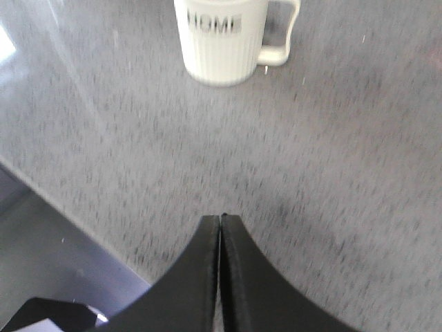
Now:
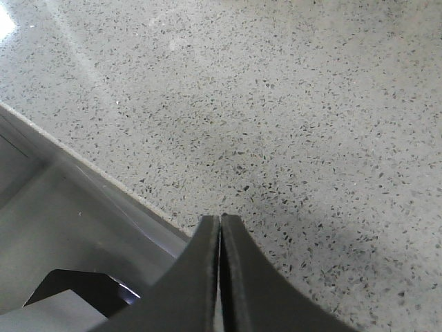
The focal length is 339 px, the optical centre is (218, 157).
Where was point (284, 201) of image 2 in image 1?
hidden
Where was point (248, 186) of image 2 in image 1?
hidden
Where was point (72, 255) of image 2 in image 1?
[51, 283]
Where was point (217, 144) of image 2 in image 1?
hidden
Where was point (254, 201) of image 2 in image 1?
hidden
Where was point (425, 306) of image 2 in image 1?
out of view
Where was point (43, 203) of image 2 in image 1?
[25, 228]
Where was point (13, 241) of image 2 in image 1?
out of view
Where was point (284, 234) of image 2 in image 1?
hidden
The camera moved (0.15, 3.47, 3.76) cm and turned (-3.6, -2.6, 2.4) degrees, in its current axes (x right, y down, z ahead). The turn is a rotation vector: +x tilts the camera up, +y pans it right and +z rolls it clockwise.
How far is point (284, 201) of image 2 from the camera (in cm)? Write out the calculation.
Match in image 1: hidden, so can't triangulate
Depth by eye ≈ 20.2 cm
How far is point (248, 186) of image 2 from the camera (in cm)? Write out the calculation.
Match in image 1: hidden, so can't triangulate
Depth by eye ≈ 20.8 cm
